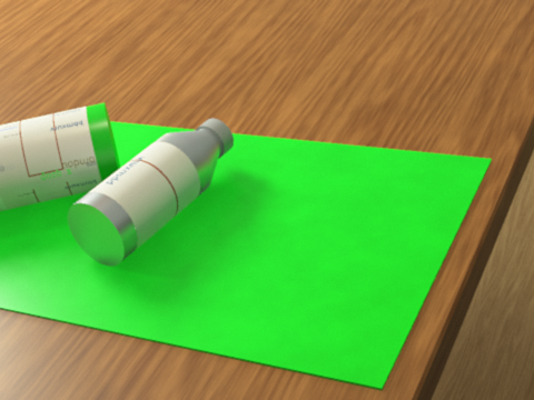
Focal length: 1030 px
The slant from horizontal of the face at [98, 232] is 90°.
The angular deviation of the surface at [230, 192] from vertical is 90°.
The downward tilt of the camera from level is 33°.
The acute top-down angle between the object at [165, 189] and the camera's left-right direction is 56°.
